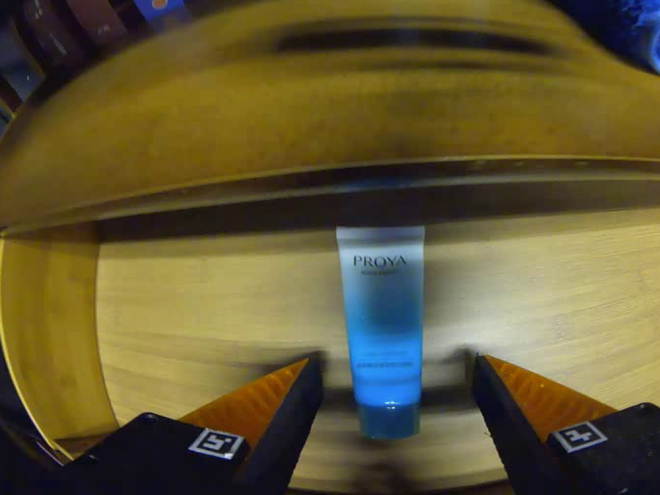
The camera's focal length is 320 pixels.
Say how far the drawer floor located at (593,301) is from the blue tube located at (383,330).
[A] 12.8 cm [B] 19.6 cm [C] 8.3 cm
A
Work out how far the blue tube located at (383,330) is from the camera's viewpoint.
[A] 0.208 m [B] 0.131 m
B
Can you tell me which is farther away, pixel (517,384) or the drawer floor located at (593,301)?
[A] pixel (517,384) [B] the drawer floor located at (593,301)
B
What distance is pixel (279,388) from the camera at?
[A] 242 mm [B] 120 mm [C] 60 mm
B
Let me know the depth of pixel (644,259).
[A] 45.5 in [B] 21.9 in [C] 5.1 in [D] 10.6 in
C
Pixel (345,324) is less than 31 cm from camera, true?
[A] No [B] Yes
B
